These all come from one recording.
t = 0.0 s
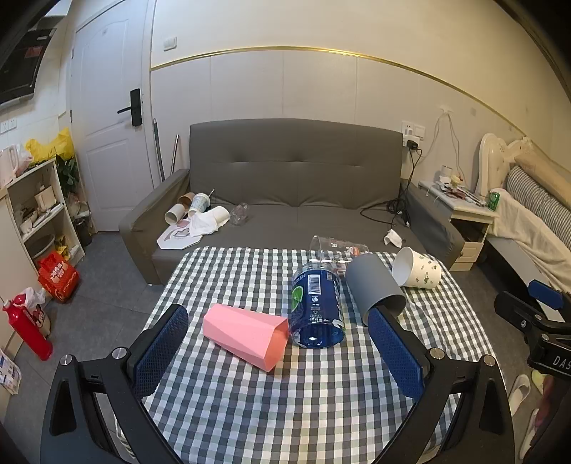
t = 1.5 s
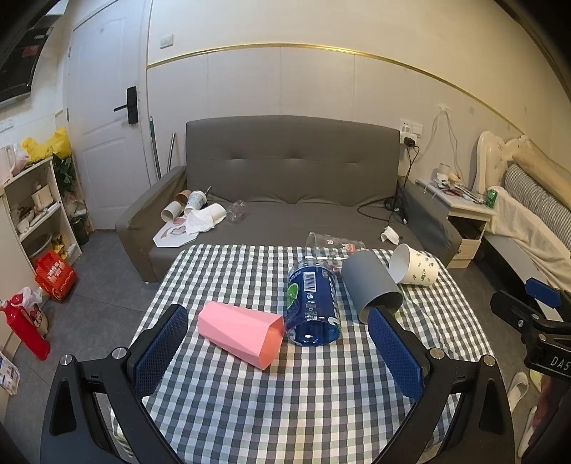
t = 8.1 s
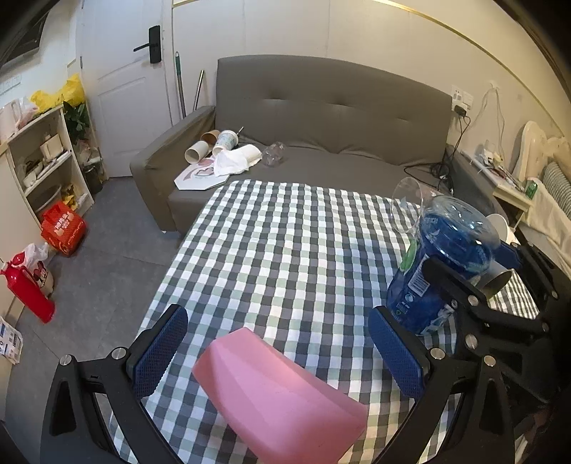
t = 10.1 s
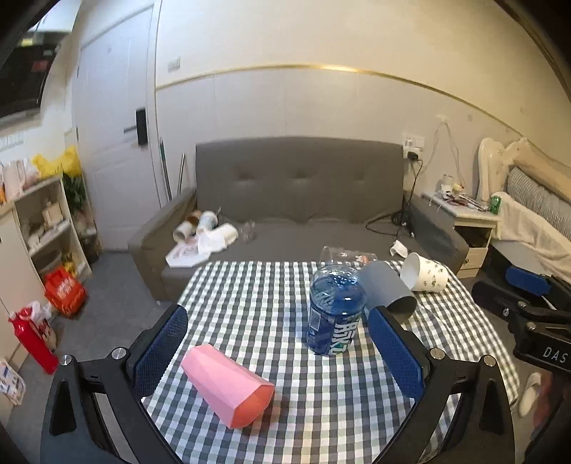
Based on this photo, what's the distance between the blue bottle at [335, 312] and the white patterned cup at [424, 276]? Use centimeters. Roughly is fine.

about 22 cm

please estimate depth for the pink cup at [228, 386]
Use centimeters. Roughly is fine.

about 17 cm

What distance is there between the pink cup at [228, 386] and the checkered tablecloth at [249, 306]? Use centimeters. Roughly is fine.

about 19 cm

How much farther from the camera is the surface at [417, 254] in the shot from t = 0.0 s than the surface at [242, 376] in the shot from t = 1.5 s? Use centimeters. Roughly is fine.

10 cm

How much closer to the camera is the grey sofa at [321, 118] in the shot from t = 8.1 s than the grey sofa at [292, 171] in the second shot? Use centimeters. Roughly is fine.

22 cm

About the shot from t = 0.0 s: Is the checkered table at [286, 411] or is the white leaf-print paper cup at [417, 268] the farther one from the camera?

the white leaf-print paper cup

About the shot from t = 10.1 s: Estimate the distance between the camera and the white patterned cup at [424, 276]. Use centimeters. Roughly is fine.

about 32 cm

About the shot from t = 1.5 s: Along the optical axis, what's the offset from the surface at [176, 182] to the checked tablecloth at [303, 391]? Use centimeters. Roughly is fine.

about -82 cm

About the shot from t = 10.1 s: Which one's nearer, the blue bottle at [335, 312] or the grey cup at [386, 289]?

the blue bottle

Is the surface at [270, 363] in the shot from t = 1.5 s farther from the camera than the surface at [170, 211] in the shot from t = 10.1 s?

nope

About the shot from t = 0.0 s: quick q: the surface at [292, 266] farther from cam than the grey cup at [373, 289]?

yep

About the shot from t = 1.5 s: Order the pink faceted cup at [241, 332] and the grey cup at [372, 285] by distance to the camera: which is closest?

the pink faceted cup

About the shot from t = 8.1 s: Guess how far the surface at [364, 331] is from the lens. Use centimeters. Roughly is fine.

about 17 cm

